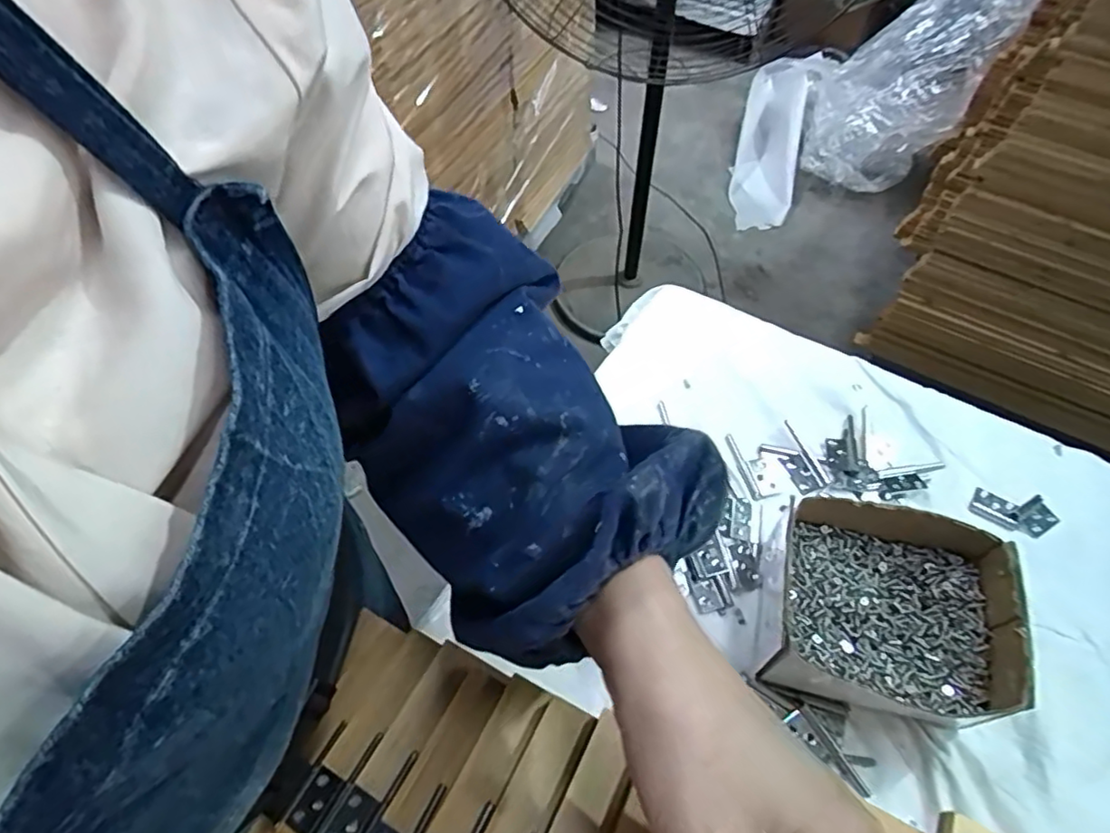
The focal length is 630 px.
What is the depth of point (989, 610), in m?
0.349
